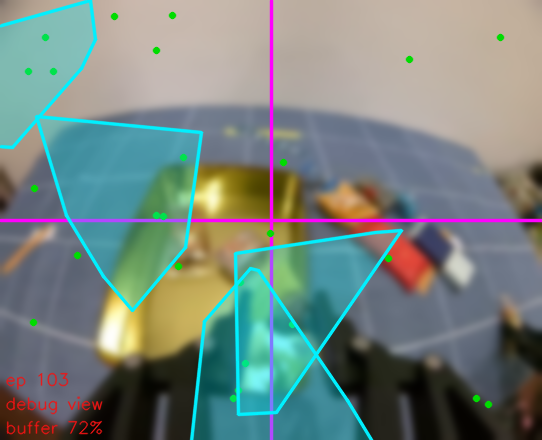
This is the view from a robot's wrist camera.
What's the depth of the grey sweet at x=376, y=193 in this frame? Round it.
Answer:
Approx. 12 in.
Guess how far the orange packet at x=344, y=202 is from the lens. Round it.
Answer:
Approx. 12 in.
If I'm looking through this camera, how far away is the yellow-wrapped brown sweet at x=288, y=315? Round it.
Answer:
Approx. 4 in.
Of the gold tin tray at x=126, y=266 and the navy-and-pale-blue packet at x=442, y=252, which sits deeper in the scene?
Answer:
The navy-and-pale-blue packet.
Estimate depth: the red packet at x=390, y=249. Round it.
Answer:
Approx. 11 in.
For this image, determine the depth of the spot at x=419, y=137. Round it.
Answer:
Approx. 20 in.
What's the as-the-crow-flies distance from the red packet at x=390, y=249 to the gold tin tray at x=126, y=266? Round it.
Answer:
Approx. 12 in.
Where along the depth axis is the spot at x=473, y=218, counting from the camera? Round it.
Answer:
Approx. 14 in.
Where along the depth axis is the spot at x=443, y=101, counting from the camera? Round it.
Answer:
Approx. 18 in.
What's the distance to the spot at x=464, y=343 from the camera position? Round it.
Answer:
Approx. 8 in.
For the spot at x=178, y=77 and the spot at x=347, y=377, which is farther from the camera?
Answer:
The spot at x=178, y=77.
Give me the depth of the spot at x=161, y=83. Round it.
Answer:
Approx. 17 in.
